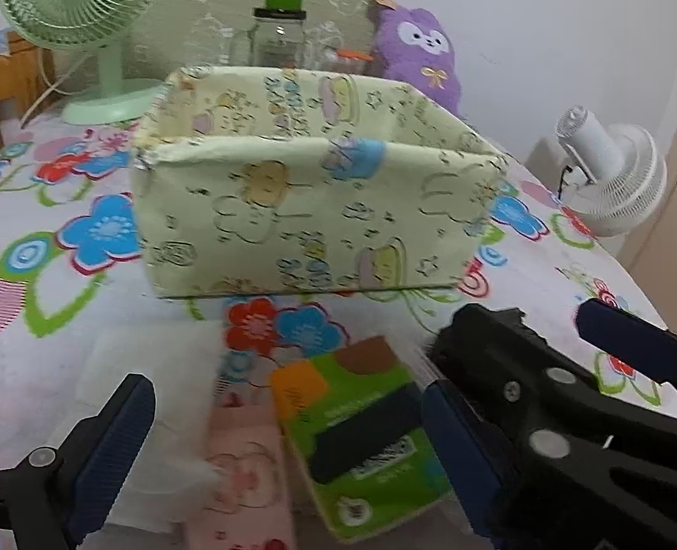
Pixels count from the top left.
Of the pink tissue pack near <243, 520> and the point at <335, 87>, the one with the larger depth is the point at <335, 87>.
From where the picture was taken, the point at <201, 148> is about 14.6 centimetres away.
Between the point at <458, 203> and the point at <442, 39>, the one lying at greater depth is the point at <442, 39>.
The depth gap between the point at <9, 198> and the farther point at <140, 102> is 17.2 centimetres.
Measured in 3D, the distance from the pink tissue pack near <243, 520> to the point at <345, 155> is 15.5 centimetres.
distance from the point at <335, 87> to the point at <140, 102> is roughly 30.5 centimetres
